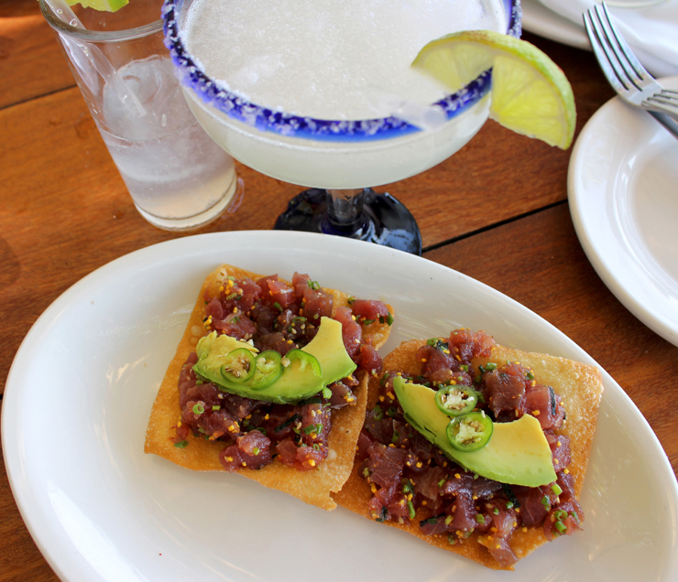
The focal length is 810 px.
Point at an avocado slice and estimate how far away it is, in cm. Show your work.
Position in the image: (501, 449)
Opposite edges: (393, 387), (554, 475)
Span in pixels = √((554 − 393)² + (475 − 387)²) = 183 px
Actual span ≈ 6.9 cm
Depth = focal length × actual span / span in pixels = 810 × 6.9 / 183 = 30.5 cm
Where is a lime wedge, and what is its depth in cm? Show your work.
Position in the image: (511, 81)
Opposite edges: (432, 41), (575, 120)
Span in pixels = √((575 − 432)² + (120 − 41)²) = 163 px
Actual span ≈ 5.4 cm
Depth = focal length × actual span / span in pixels = 810 × 5.4 / 163 = 26.8 cm
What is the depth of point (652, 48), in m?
0.41
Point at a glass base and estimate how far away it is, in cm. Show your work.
Position in the image: (370, 220)
Opposite edges: (282, 213), (418, 230)
Span in pixels = √((418 − 282)² + (230 − 213)²) = 137 px
Actual span ≈ 6.8 cm
Depth = focal length × actual span / span in pixels = 810 × 6.8 / 137 = 40.2 cm
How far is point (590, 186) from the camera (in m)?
0.38
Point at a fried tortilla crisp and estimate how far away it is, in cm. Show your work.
Position in the image: (573, 427)
Opposite edges: (367, 517), (600, 378)
Span in pixels = √((600 − 367)² + (517 − 378)²) = 271 px
Actual span ≈ 10.7 cm
Depth = focal length × actual span / span in pixels = 810 × 10.7 / 271 = 32.0 cm
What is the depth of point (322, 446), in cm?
31.9
